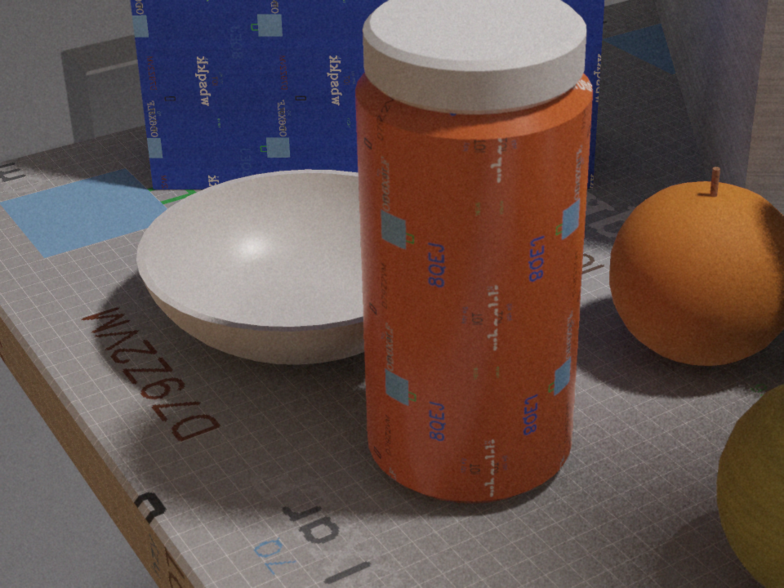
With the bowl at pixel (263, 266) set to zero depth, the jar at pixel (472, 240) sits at -17 centimetres.
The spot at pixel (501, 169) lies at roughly 38 centimetres from the camera.
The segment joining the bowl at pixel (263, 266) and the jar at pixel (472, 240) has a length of 19 centimetres.
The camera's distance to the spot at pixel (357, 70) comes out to 59 centimetres.
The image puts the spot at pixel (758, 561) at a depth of 39 centimetres.
